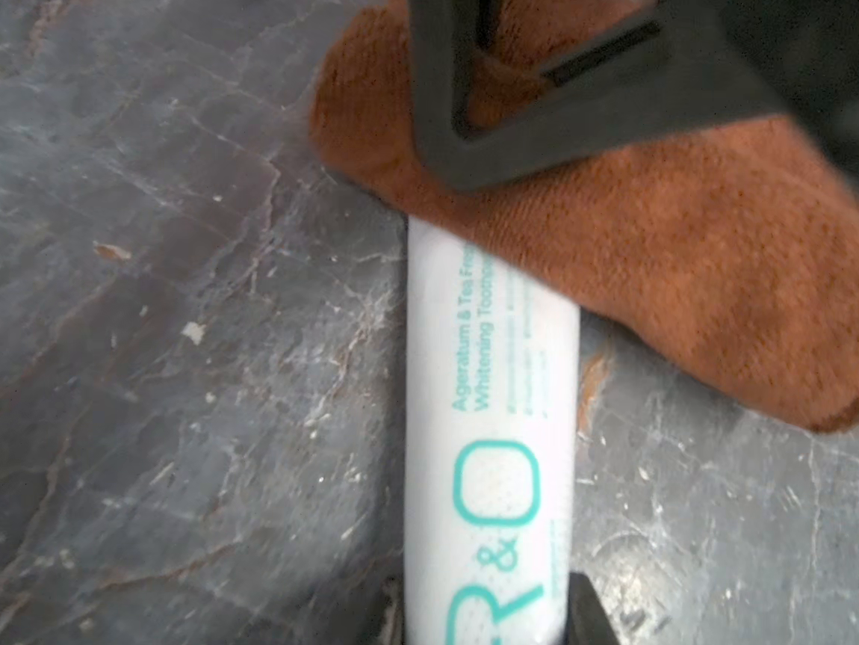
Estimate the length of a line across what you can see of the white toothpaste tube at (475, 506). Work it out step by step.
Physical size: about 3.0 cm
Edge pixels: (405, 505), (570, 508)
Size in the image = sqrt((570 - 405)^2 + (508 - 505)^2) = 165 px
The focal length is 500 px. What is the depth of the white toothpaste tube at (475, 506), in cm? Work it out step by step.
Depth = focal length * physical size / size in the image = 500 * 3.0 / 165 = 9.1 cm
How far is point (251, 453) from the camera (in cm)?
10.1
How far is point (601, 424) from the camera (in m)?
0.121
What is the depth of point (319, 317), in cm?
11.4
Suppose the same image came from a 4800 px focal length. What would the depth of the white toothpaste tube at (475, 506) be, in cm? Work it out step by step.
Depth = focal length * physical size / size in the image = 4800 * 3.0 / 165 = 87.3 cm
